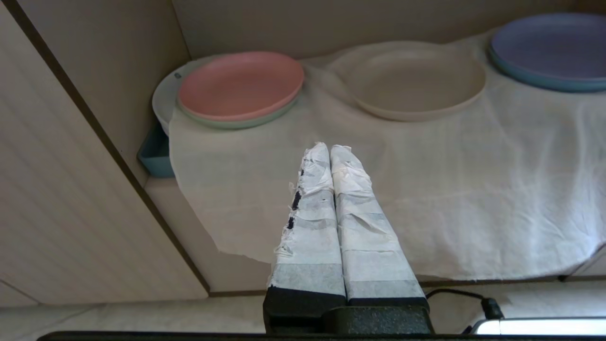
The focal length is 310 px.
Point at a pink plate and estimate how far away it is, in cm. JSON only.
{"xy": [249, 82], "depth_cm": 52.3}
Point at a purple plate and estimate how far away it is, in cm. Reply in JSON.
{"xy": [552, 44], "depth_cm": 50.7}
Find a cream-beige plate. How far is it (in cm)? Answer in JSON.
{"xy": [419, 82], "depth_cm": 48.2}
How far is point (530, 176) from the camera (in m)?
0.426
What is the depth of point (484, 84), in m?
0.445
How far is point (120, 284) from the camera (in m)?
0.680
